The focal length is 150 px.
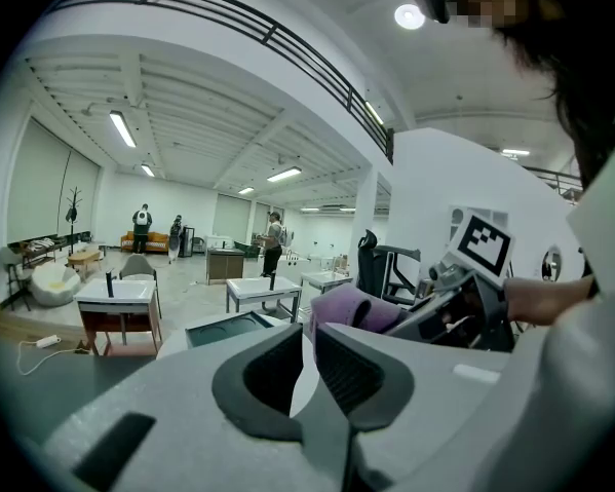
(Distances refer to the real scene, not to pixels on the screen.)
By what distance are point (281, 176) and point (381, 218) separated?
139.91 inches

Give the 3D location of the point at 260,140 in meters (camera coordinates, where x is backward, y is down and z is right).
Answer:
(-2.140, -1.678, -0.754)

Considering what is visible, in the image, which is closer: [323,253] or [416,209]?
[416,209]

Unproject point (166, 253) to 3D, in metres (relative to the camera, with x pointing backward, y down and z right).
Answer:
(-4.123, 0.222, -4.640)

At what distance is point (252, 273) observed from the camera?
3.887 m

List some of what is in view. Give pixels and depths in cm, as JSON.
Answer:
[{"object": "cloth", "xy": [351, 309], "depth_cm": 13.9}]

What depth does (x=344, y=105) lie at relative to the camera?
1864mm

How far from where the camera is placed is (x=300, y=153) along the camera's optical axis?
2784 millimetres

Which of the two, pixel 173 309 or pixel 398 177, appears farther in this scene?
pixel 398 177

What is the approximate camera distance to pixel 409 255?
60.01 inches

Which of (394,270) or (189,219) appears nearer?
(394,270)

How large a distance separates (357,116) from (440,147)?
1.724m

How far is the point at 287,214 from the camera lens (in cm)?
530.0

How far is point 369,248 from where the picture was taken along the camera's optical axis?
142.3cm

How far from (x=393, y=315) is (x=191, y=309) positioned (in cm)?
272.0

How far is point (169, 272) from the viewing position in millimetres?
2973

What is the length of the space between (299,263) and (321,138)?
3453 mm

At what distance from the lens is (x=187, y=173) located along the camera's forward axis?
393.6cm
